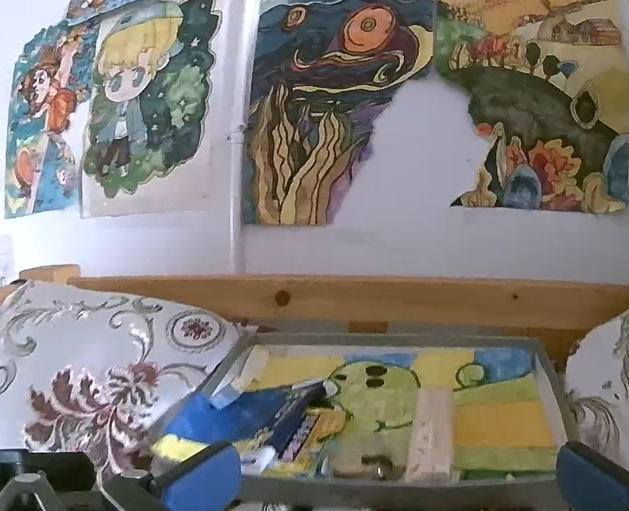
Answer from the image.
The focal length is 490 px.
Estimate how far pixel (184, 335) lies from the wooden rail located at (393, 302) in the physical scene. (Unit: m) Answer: 0.250 meters.
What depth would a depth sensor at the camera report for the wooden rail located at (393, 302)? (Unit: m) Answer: 0.579 meters.
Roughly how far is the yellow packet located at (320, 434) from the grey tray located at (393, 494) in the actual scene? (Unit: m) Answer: 0.112 meters.
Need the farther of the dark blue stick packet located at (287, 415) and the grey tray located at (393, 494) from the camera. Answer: The dark blue stick packet.
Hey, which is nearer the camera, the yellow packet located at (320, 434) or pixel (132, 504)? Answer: Pixel (132, 504).
